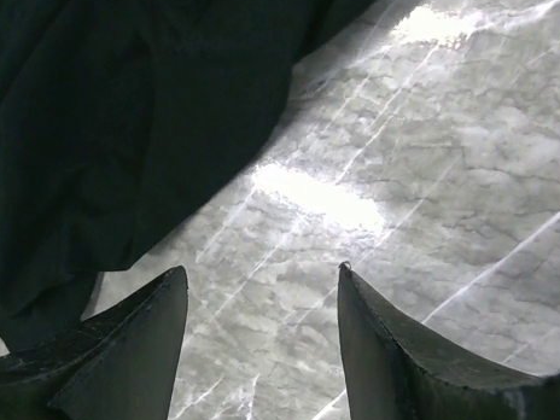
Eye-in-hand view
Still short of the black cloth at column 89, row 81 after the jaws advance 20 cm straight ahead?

no

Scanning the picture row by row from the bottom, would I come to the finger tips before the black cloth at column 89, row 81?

yes

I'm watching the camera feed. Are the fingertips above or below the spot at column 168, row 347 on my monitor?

above

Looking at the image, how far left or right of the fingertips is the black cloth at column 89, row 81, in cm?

left 9.4

